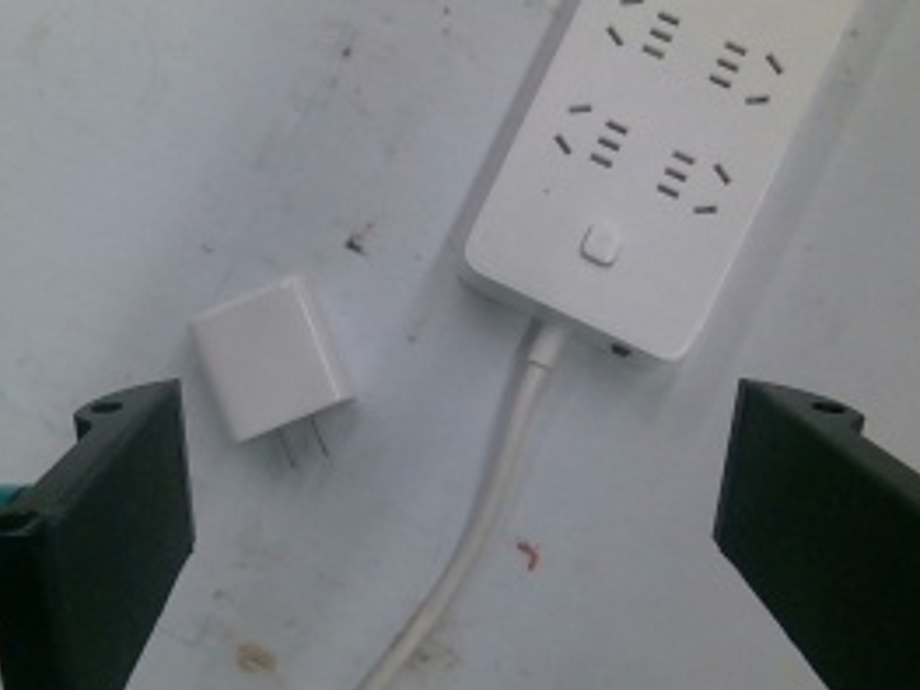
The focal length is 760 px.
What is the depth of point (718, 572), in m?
0.284
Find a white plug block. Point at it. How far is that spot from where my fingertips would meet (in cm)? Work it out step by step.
Where the fingertips would meet: at (456, 434), depth ≈ 11.2 cm
White plug block: at (669, 103), depth ≈ 26.1 cm
Ahead = object depth − fingertip depth = 26.1 − 11.2 = 14.9 cm
Right of the fingertips ≈ 8.7 cm
Down from the fingertips ≈ -11.1 cm
Distance = √(ahead² + right² + down²) = √(14.9² + 8.7² + (-11.1)²) = 20.5 cm
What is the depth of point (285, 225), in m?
0.295
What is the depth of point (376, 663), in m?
0.289
